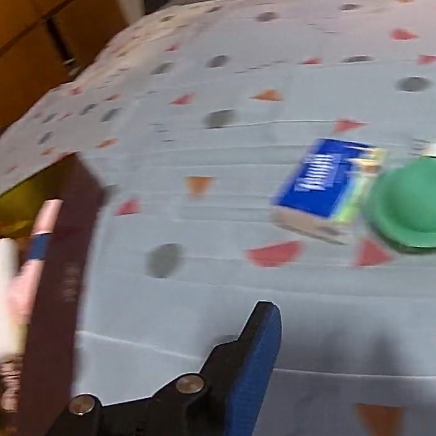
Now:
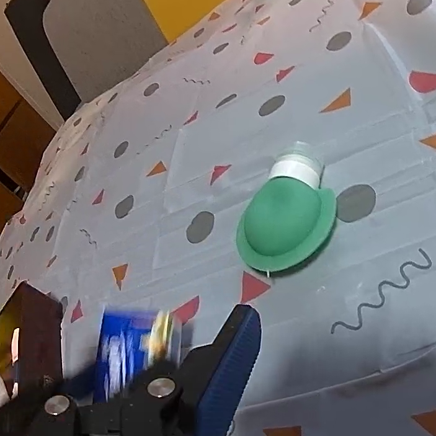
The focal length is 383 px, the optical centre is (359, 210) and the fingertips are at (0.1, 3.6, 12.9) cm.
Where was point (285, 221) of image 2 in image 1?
out of view
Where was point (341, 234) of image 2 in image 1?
out of view
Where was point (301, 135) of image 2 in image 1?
out of view
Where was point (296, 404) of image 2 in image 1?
[406, 384]
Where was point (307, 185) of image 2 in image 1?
out of view
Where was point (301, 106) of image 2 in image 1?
out of view
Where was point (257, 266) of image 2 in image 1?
[390, 235]
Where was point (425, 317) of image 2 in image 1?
out of view
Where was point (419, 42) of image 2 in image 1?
out of view
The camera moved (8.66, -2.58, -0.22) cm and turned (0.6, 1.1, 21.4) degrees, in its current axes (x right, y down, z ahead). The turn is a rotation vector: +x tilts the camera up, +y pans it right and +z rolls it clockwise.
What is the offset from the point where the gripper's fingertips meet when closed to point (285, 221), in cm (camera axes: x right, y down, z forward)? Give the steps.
Match in image 1: out of view, so can't triangulate
Depth ≈ 23.0 cm
Right of the camera = (x - centre x) * depth / focal length = (285 - 359) * 23.0 / 383 = -4.4 cm
Down from the camera = (y - centre y) * depth / focal length = (221 - 210) * 23.0 / 383 = 0.7 cm
From the fingertips = (right, down, depth) - fingertips = (-4.4, 0.7, 23.0) - (0.1, 3.6, 12.9) = (-4.5, -2.9, 10.1) cm
If I closed now, would that point be between the fingertips? no
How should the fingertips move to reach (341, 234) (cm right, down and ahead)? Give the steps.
Match in image 1: out of view, so can't triangulate
Depth ≈ 24.9 cm
Right of the camera = (x - centre x) * depth / focal length = (341 - 359) * 24.9 / 383 = -1.2 cm
Down from the camera = (y - centre y) * depth / focal length = (234 - 210) * 24.9 / 383 = 1.6 cm
From the fingertips = (right, down, depth) - fingertips = (-1.2, 1.6, 24.9) - (0.1, 3.6, 12.9) = (-1.3, -2.0, 12.0) cm
If I closed now, would that point be between the fingertips? no
